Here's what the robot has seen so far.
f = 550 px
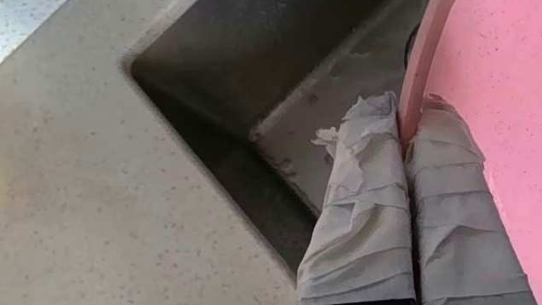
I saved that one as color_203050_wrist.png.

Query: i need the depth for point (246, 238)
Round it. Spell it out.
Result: forty centimetres
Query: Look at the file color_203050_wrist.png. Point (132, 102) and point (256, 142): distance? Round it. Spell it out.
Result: twenty-two centimetres
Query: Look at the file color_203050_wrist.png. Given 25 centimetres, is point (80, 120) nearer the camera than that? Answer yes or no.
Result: no
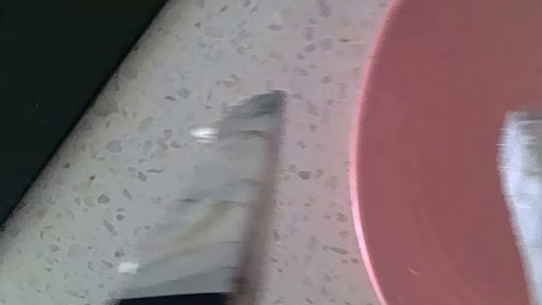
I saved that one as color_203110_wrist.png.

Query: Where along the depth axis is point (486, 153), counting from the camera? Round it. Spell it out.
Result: seventeen centimetres
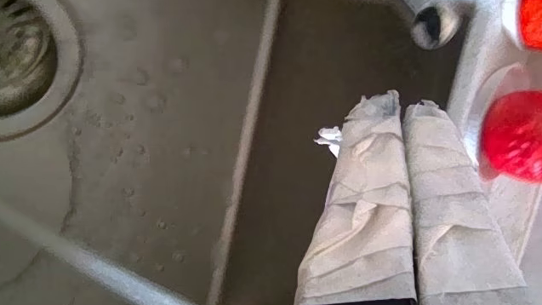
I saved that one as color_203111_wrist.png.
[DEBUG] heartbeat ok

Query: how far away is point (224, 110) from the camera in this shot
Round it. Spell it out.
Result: fifty-seven centimetres
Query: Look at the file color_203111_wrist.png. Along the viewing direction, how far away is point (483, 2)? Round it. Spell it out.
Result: forty-four centimetres
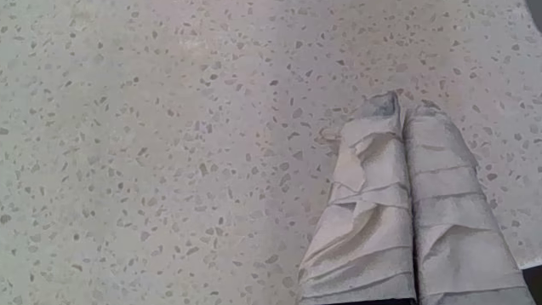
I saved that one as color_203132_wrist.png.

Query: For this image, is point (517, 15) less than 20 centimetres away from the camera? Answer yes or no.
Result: no
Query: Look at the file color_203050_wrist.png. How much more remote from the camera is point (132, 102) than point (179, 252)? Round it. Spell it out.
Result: seven centimetres
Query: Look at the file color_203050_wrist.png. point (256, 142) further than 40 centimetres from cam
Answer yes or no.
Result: yes
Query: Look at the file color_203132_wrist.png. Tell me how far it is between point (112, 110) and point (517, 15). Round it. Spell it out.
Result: twenty-one centimetres
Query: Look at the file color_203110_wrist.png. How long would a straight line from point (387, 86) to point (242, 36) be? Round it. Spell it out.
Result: five centimetres
